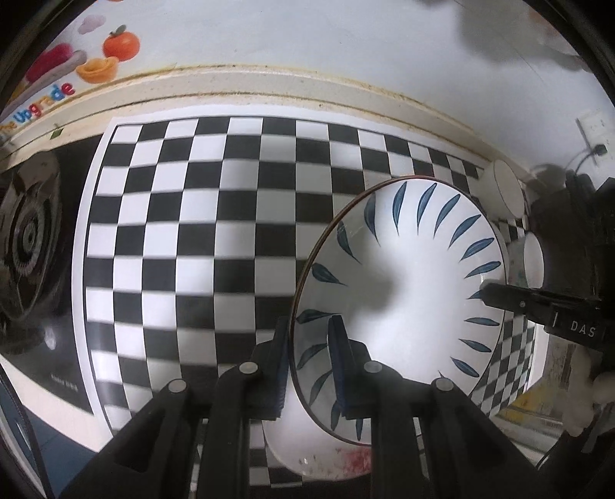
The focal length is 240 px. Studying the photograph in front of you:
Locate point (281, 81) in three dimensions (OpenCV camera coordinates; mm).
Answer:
(-38, -251, 256)

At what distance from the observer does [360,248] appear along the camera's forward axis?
5.15 inches

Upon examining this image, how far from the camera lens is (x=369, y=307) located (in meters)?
0.143

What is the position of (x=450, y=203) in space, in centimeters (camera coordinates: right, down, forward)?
(10.0, -4.0, 14.0)

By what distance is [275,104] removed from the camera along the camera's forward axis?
27.3 cm

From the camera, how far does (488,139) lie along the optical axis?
0.330 metres

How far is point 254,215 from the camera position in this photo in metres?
0.252

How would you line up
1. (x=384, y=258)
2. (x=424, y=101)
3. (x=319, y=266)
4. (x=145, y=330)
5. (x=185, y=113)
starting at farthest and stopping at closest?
(x=424, y=101) > (x=185, y=113) > (x=145, y=330) > (x=384, y=258) > (x=319, y=266)

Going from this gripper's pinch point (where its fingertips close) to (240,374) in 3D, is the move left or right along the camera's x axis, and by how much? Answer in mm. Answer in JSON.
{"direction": "left", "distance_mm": 23}

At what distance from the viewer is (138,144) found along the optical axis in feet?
0.727

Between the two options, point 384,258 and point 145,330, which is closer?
point 384,258

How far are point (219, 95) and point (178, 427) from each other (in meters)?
0.364

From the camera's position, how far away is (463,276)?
0.159 m

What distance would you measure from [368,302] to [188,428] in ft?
0.395

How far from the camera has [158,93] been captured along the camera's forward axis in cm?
22.4

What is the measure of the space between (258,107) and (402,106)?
22.4 cm

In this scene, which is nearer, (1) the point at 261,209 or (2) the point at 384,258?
(2) the point at 384,258

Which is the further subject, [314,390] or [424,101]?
[424,101]

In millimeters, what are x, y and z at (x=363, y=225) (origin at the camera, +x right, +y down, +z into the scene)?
(30, -20, 127)

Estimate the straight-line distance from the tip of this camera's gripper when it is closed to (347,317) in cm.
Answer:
2.4

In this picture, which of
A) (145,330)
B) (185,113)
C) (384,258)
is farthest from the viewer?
(185,113)

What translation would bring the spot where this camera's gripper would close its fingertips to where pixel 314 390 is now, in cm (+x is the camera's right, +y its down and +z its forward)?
(0.4, 3.7, -1.4)

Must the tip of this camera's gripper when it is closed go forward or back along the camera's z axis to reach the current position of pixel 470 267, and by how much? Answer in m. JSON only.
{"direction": "forward", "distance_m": 0.027}

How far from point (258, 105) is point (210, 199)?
15.2 cm

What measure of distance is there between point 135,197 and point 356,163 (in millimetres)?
286

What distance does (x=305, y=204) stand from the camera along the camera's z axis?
0.875 ft

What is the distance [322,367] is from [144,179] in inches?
11.03
